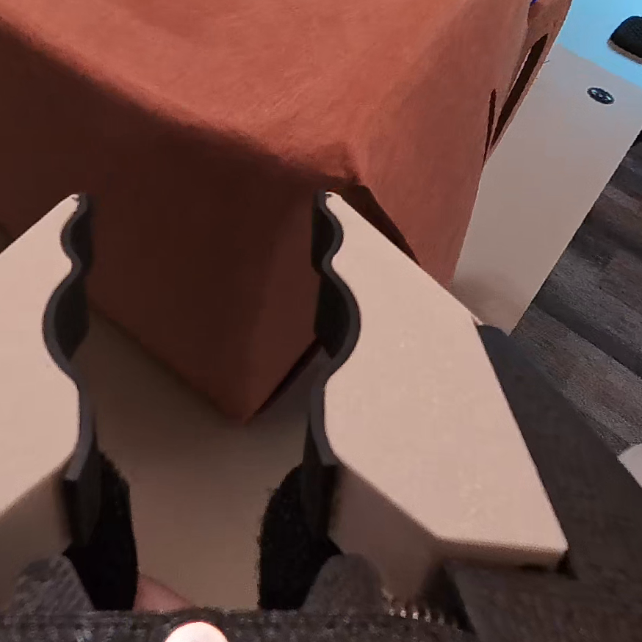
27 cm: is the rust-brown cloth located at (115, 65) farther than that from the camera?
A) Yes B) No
B) No

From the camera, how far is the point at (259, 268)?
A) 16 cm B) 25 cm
B) 25 cm

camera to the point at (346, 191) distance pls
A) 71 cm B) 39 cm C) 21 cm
C) 21 cm

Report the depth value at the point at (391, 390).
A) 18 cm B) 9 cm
B) 9 cm

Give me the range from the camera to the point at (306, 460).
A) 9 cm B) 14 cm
A) 9 cm

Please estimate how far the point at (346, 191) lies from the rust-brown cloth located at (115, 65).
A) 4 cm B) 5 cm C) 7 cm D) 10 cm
D) 10 cm

